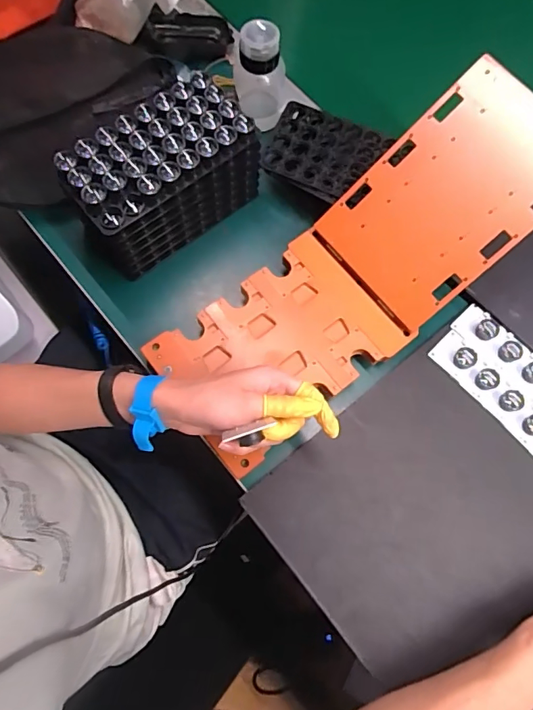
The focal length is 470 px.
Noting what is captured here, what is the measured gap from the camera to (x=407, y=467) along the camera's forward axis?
493 mm

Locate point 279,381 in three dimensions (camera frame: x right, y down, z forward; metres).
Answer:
(0.012, 0.023, 0.421)

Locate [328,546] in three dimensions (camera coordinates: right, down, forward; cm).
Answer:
(6.1, 18.8, 46.6)

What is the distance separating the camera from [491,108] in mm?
465

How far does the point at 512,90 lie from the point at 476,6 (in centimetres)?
46.9

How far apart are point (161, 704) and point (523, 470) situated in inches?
29.45

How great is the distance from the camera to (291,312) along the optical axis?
518 millimetres

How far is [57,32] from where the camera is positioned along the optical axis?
1.928ft

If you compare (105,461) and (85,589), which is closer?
(85,589)

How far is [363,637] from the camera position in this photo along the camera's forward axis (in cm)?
43.9

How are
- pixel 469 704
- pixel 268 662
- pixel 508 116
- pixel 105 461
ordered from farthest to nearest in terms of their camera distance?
pixel 268 662, pixel 105 461, pixel 508 116, pixel 469 704

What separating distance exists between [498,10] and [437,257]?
1.921ft

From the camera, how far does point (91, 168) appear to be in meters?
0.458

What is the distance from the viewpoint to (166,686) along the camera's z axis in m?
0.854

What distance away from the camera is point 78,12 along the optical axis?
61.3 centimetres

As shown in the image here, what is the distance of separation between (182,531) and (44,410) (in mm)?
264

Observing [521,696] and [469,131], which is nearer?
[521,696]

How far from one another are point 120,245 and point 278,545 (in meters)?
0.343

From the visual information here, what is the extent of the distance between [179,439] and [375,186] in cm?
38.6

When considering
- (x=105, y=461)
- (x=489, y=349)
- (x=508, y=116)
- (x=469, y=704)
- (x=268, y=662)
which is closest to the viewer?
(x=469, y=704)

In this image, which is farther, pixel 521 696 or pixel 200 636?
pixel 200 636

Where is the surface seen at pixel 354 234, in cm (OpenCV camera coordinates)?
(9.5, -13.1, 51.4)

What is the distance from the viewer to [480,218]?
1.543 feet
